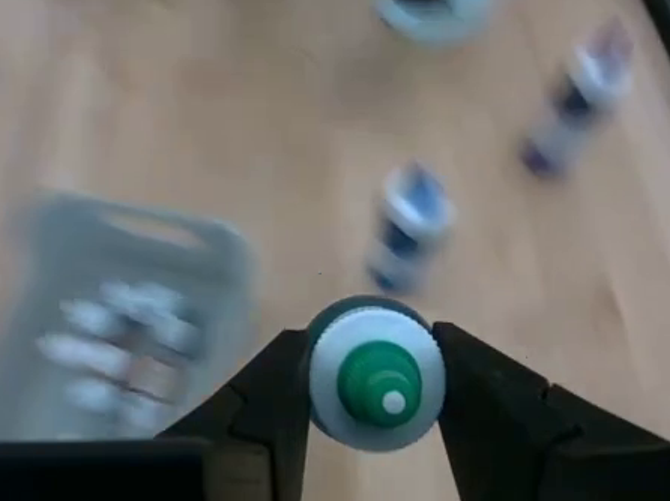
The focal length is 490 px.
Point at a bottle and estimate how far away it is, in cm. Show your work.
Location: (597, 83)
Edge pixels: (560, 88), (605, 113)
Size in pixels = √((605 − 560)² + (113 − 88)²) = 51 px
Actual size ≈ 3.0 cm
Distance = focal length × actual size ÷ size in pixels = 490 × 3.0 ÷ 51 = 28.8 cm
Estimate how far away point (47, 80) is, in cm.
39.4
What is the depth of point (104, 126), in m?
0.374
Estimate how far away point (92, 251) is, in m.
0.300
